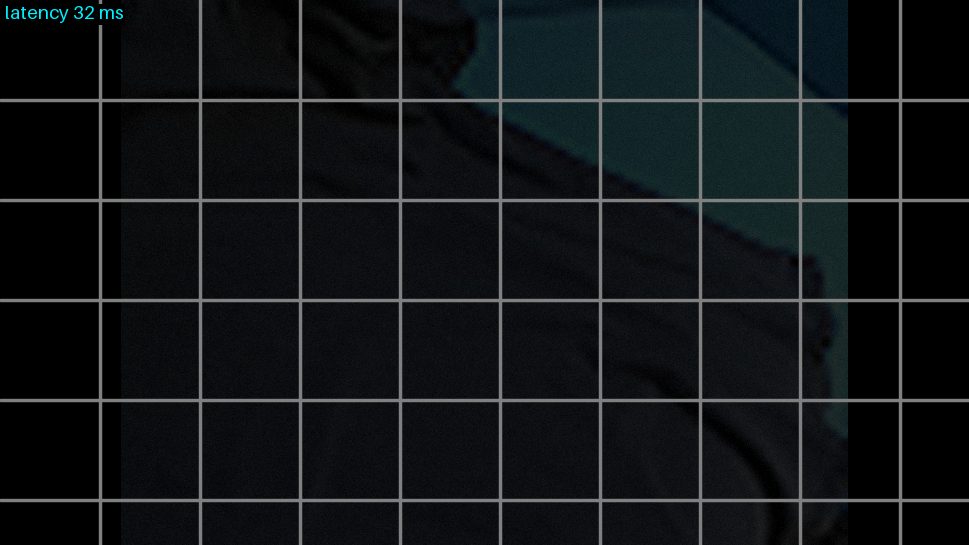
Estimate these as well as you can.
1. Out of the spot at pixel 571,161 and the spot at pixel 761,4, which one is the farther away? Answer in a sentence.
The spot at pixel 761,4 sits farther back.
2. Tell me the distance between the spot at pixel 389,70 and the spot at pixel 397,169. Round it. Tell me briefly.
Around 0.08m.
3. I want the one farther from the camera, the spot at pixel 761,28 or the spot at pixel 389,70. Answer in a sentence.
I'd go with the spot at pixel 761,28.
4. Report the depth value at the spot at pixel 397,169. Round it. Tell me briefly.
0.48m, roughly.
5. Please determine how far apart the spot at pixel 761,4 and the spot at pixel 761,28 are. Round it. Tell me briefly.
Estimated: 0.03m.
